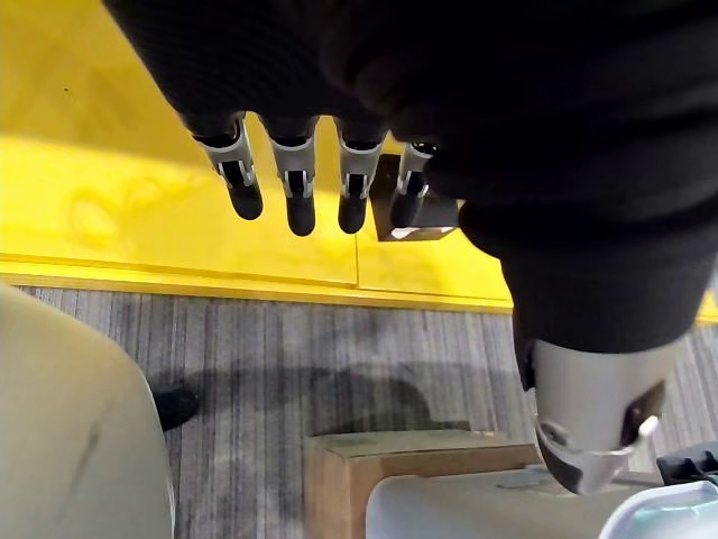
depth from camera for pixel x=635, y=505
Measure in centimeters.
It's roughly 17.5 centimeters from the lens.

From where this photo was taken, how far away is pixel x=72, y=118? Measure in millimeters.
That's 336 millimeters.

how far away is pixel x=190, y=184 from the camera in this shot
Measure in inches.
14.2 inches.

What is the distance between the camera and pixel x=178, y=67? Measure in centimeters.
Close to 6.9 centimeters.

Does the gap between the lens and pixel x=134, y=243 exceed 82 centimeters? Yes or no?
No

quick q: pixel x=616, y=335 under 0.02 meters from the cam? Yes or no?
No

